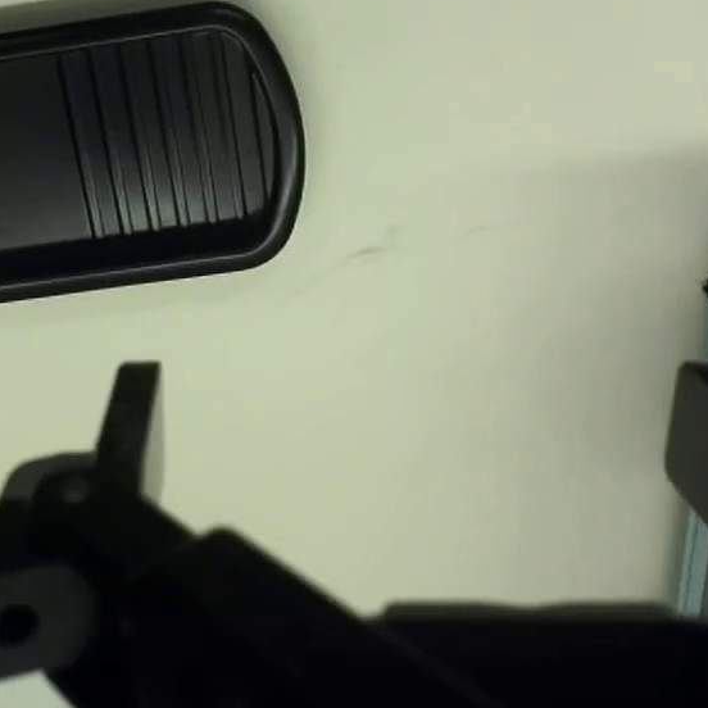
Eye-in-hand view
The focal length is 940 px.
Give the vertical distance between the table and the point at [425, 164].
It's 0 millimetres up.

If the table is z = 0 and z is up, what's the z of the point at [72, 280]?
It's 22 millimetres up.

